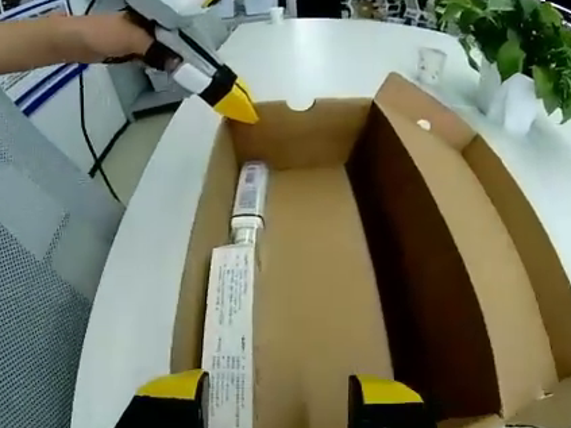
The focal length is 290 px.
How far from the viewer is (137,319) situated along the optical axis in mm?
212

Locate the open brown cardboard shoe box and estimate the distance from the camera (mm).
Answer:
[373, 285], 223 mm

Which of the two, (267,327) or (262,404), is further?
(267,327)

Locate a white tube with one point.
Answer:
(249, 197)

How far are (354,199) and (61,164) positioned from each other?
0.33 m

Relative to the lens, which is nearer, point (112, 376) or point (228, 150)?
point (112, 376)

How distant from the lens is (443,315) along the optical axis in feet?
0.48

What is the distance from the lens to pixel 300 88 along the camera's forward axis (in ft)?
1.66

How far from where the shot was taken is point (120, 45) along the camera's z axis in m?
0.18

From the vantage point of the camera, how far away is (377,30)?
40.60 inches

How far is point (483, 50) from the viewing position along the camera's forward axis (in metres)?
0.36

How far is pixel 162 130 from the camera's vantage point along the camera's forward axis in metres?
2.04

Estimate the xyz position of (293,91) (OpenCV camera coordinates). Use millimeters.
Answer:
(16, -228, 494)

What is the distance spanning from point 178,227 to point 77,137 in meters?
1.90

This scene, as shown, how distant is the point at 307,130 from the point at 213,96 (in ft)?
0.34

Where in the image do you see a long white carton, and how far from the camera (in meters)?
(228,339), 0.138 meters

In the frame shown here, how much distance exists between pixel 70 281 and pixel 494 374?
0.36m

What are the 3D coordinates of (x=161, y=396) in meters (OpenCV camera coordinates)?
(-0.042, 0.061, 0.076)

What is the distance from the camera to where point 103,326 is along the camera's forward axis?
0.678 feet
